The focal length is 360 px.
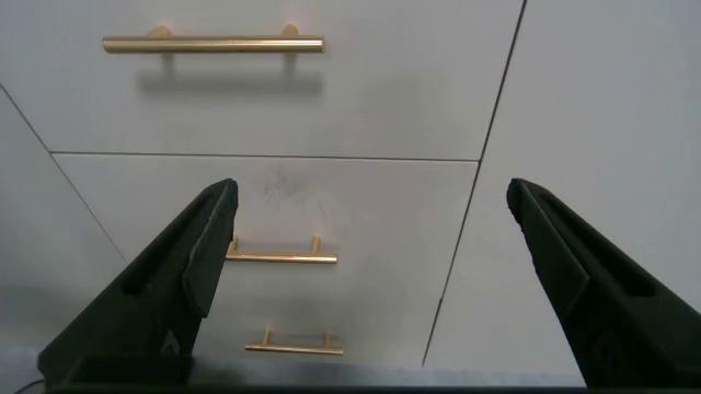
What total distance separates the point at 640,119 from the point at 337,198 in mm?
256

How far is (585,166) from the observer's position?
0.310 metres

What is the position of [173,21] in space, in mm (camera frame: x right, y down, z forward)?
(-117, -117, 238)

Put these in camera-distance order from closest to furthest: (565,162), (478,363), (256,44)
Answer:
1. (256,44)
2. (565,162)
3. (478,363)

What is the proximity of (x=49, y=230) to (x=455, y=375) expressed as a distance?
0.704m

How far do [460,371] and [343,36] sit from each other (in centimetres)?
69.7

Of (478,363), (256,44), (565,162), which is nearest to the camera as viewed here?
(256,44)

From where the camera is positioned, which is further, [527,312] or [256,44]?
[527,312]

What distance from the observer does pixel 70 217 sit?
39.2 centimetres

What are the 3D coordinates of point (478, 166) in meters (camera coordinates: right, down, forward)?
(0.115, -0.026, 0.318)

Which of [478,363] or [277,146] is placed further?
[478,363]

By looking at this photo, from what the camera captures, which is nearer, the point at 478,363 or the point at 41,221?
the point at 41,221

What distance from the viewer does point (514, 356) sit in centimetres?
61.4

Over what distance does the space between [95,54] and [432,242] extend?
342 mm

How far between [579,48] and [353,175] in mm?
193

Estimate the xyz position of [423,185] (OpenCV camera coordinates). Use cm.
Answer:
(6.9, -0.9, 33.2)

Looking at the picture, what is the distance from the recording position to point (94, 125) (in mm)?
301

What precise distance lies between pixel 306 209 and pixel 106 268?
1.003ft

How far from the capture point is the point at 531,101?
26.7cm

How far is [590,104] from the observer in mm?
267

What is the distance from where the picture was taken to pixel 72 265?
466mm

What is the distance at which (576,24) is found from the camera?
22.7 cm

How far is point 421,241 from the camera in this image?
0.392m
